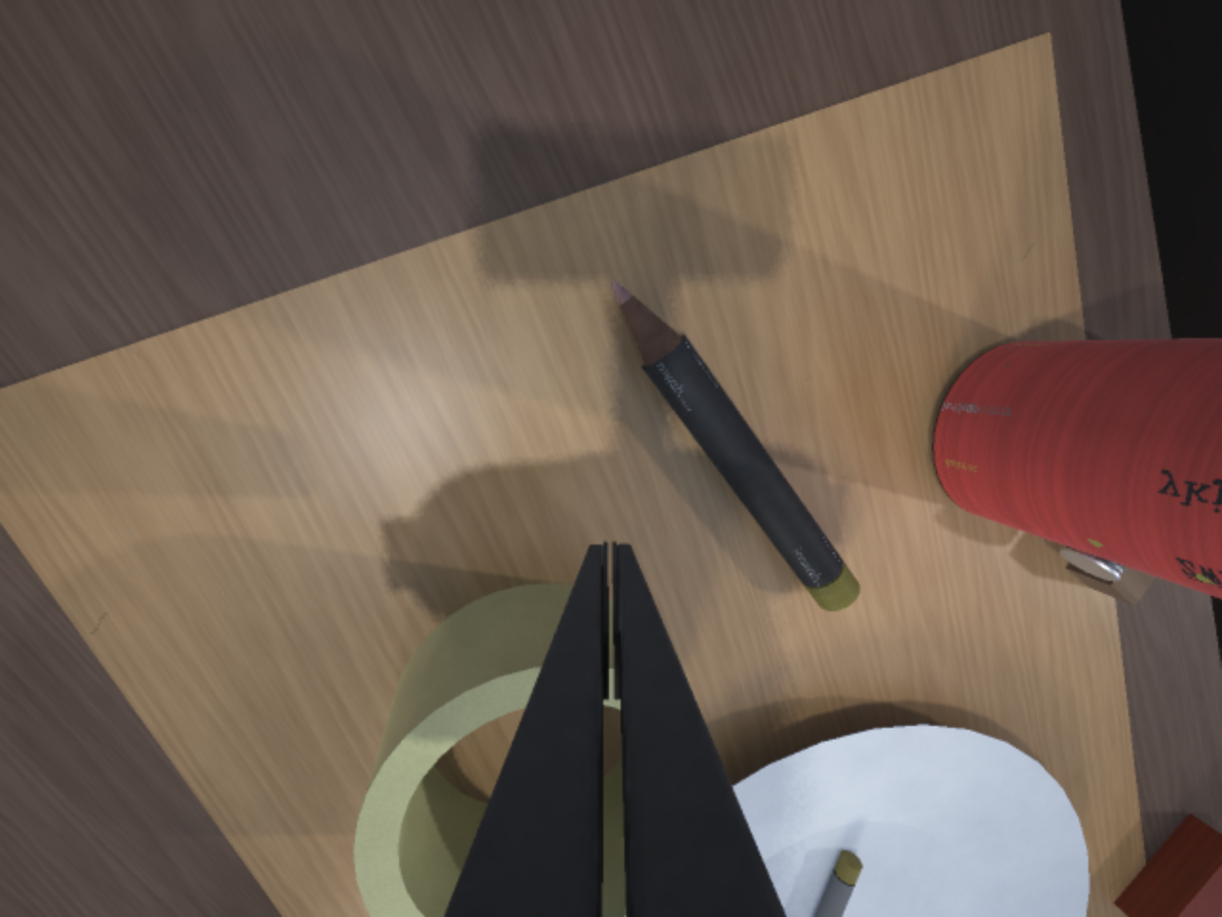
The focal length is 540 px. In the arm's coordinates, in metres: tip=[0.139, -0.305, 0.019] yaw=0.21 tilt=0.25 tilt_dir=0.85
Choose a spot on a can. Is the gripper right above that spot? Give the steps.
Can: pixel (1095, 449)
Spot straight below the gripper: (583, 520)
Error right in the picture ≈ 0.127 m
Error up in the picture ≈ 0.028 m
Picture right, in the arm's axes = (cos(yaw), sin(yaw)) = (cos(0.21), sin(0.21)) = (0.978, 0.208)
Picture up, in the arm's axes = (-sin(yaw), cos(yaw)) = (-0.208, 0.978)
Move = error right × picture right + error up × picture up = 0.127 × (0.978, 0.208) + 0.028 × (-0.208, 0.978) = (0.118, 0.054) m
Target = tip + move = (0.139, -0.305) + (0.118, 0.054) = (0.257, -0.251) m
Length of the move = √(0.118² + 0.054²) = 0.130 m
Lined up (within 0.02 m)? 0.130 ≥ 0.02, so no
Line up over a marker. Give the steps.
Marker: pixel (737, 455)
Spot straight below the gripper: (583, 520)
Error right in the picture ≈ 0.046 m
Error up in the picture ≈ 0.022 m
Picture right, in the arm's axes = (cos(yaw), sin(yaw)) = (cos(0.21), sin(0.21)) = (0.978, 0.208)
Picture up, in the arm's axes = (-sin(yaw), cos(yaw)) = (-0.208, 0.978)
Move = error right × picture right + error up × picture up = 0.046 × (0.978, 0.208) + 0.022 × (-0.208, 0.978) = (0.040, 0.031) m
Target = tip + move = (0.139, -0.305) + (0.040, 0.031) = (0.179, -0.274) m
Length of the move = √(0.040² + 0.031²) = 0.051 m
Lined up before moving (within 0.02 m)? 0.051 ≥ 0.02, so no
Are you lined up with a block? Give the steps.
Block: pixel (1179, 875)
Spot straight below the gripper: (583, 520)
Error right in the picture ≈ 0.292 m
Error up in the picture ≈ -0.202 m
Picture right, in the arm's axes = (cos(yaw), sin(yaw)) = (cos(0.21), sin(0.21)) = (0.978, 0.208)
Picture up, in the arm's axes = (-sin(yaw), cos(yaw)) = (-0.208, 0.978)
Move = error right × picture right + error up × picture up = 0.292 × (0.978, 0.208) + (-0.202) × (-0.208, 0.978) = (0.328, -0.137) m
Target = tip + move = (0.139, -0.305) + (0.328, -0.137) = (0.467, -0.442) m
Length of the move = √(0.328² + (-0.137)²) = 0.355 m
Lined up (within 0.02 m)? 0.355 ≥ 0.02, so no
